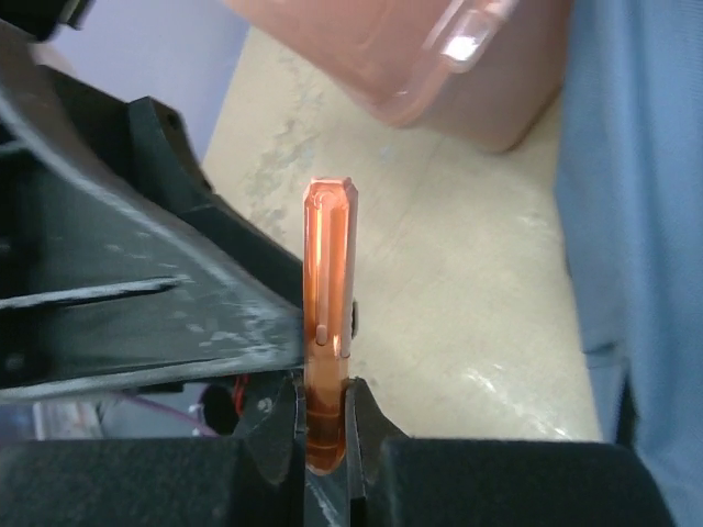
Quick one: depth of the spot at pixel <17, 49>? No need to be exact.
5 inches.
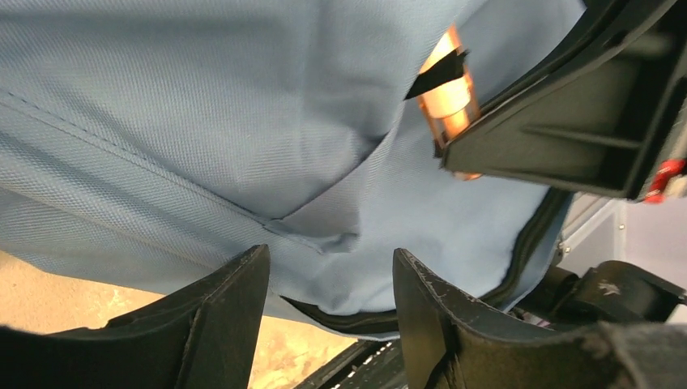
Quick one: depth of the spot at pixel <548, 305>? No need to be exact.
15 inches.
